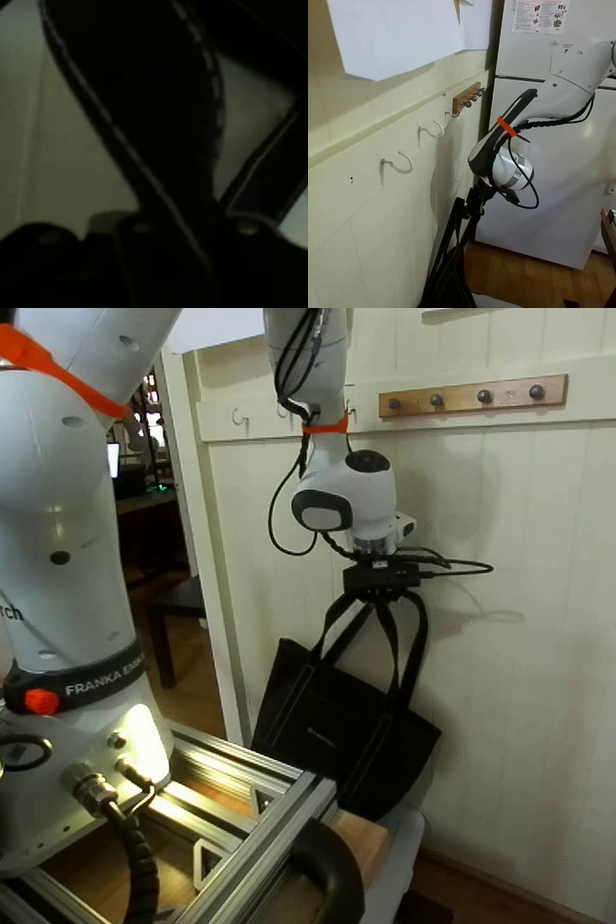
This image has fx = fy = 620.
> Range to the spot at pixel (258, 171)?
The camera is 356 mm from the spot at pixel (258, 171).
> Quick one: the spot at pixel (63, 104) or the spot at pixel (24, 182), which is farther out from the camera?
The spot at pixel (63, 104) is further.
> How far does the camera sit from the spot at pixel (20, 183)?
That's 254 mm.
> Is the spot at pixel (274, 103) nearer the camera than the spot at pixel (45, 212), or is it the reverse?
It's the spot at pixel (45, 212).
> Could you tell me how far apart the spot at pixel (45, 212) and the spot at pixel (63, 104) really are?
66 mm or so.
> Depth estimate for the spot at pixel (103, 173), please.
Around 284 mm.
